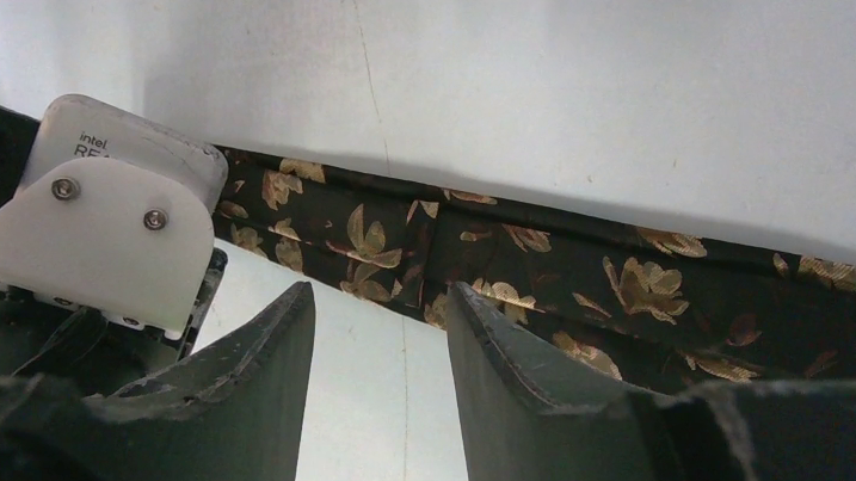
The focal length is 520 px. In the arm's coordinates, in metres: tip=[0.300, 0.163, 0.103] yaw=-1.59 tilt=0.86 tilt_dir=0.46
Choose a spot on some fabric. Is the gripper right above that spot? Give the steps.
Fabric: at (676, 309)
Going straight down, the gripper lands at: (471, 249)
Error right in the picture ≈ 0.078 m
Error up in the picture ≈ -0.017 m
Picture right, in the arm's axes = (cos(yaw), sin(yaw)) = (cos(-1.59), sin(-1.59)) = (-0.019, -1.000)
Picture up, in the arm's axes = (-sin(yaw), cos(yaw)) = (1.000, -0.019)
Move = error right × picture right + error up × picture up = 0.078 × (-0.019, -1.000) + (-0.017) × (1.000, -0.019) = (-0.018, -0.078) m
Goal = tip + move = (0.300, 0.163) + (-0.018, -0.078) = (0.282, 0.085) m
Distance to move = √((-0.018)² + (-0.078)²) = 0.080 m
Lined up (within 0.02 m)? 0.080 ≥ 0.02, so no
